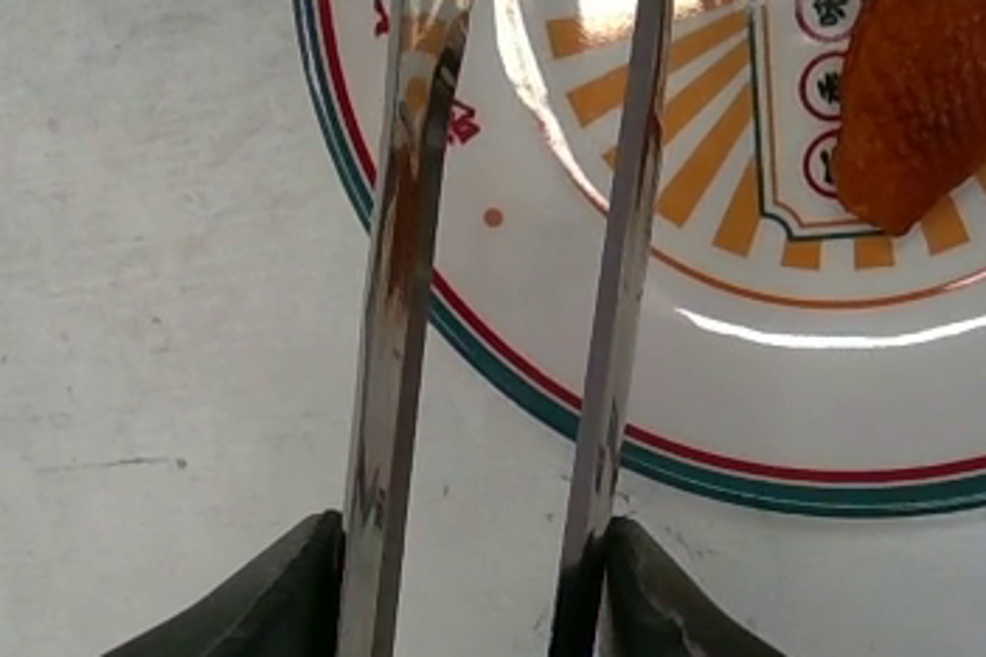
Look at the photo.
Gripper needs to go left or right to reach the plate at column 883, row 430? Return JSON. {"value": "right"}
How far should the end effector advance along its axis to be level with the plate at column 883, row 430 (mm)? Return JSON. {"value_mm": 48}
